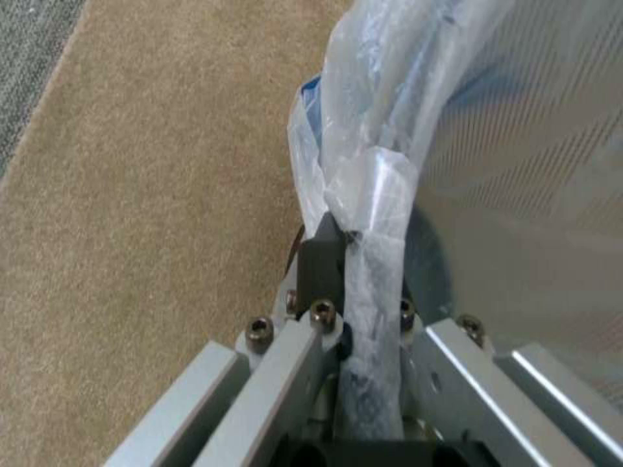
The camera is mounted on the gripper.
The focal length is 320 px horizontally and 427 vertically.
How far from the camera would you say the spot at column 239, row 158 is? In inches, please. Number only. 16.0
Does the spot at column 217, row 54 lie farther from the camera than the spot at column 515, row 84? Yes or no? yes
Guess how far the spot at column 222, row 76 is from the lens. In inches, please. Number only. 16.1
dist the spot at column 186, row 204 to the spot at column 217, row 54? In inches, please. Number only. 6.2
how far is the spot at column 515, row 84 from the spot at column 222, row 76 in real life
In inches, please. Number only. 13.4
